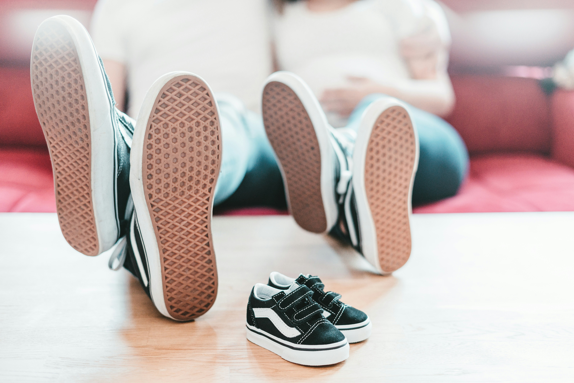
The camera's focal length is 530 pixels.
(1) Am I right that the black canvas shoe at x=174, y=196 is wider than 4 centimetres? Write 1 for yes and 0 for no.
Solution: 1
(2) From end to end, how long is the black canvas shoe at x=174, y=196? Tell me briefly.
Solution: It measures roughly 28.3 centimetres.
